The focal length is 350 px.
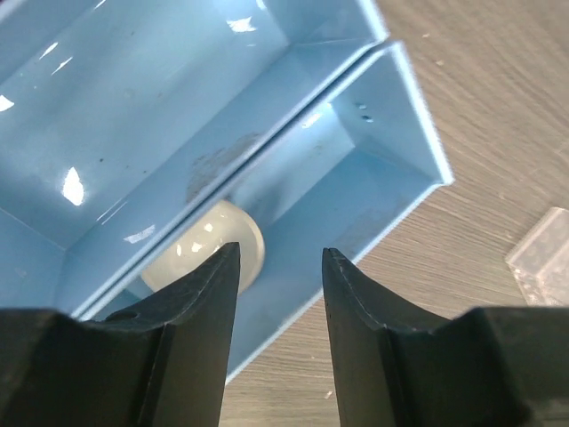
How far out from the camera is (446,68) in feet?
0.760

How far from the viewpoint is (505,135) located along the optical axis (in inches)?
10.98

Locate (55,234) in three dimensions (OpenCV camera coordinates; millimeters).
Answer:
(-114, 11, 170)

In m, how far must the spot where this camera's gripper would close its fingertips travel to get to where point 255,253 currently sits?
0.040

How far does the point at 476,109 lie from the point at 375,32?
0.173m

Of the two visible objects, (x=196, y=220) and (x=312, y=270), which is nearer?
(x=196, y=220)

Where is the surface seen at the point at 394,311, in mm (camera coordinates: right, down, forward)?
(24, 22, 77)

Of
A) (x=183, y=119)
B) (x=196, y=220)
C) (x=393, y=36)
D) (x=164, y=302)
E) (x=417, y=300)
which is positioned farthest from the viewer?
(x=417, y=300)

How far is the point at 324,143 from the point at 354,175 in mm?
28

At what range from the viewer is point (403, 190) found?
0.176 m

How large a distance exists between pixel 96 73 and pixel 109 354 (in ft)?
0.492

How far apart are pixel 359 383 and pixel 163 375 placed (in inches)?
1.62

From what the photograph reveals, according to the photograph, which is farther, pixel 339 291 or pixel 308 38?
pixel 308 38

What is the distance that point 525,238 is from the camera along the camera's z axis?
340mm

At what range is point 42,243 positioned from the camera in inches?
6.50

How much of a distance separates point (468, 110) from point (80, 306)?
0.267m

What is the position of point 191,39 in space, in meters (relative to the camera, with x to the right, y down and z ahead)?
(-0.045, -0.082, 0.164)

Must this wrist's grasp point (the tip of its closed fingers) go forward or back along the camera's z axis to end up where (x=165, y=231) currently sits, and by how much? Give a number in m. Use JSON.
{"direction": "back", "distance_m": 0.025}

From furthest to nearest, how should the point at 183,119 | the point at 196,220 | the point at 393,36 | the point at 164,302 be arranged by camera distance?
the point at 393,36 > the point at 183,119 > the point at 196,220 > the point at 164,302

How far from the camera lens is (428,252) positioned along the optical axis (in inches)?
11.58

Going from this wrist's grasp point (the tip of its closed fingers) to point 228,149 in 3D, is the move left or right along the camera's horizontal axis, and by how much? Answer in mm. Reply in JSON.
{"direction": "left", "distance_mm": 20}

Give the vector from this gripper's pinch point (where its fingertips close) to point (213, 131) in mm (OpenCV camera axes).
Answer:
(-32, -57, 18)

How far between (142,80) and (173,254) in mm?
85

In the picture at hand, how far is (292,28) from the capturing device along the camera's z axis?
169mm

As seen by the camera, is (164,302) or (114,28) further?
(114,28)

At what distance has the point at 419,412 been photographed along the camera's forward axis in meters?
0.052

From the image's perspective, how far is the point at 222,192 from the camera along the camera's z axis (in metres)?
0.127
